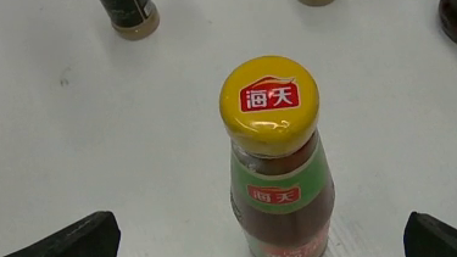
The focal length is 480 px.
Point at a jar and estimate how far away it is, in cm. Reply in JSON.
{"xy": [282, 190], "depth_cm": 18.6}
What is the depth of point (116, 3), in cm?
36.4
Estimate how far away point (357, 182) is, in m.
0.336
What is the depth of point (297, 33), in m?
0.391
